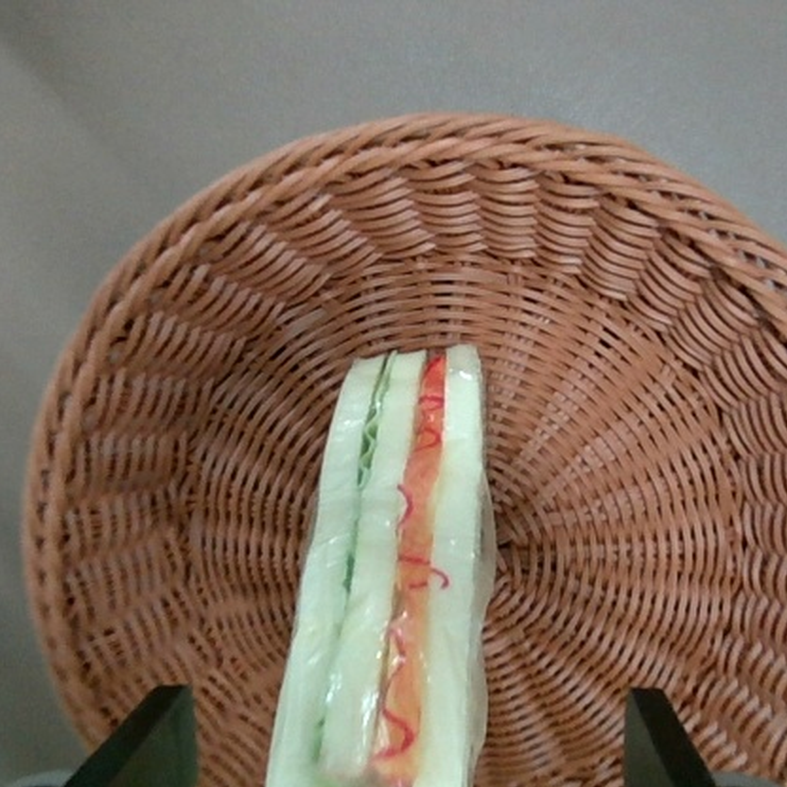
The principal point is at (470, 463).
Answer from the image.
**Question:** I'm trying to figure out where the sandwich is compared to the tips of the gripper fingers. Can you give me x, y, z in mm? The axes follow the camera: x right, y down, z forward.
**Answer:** [-8, -13, 39]

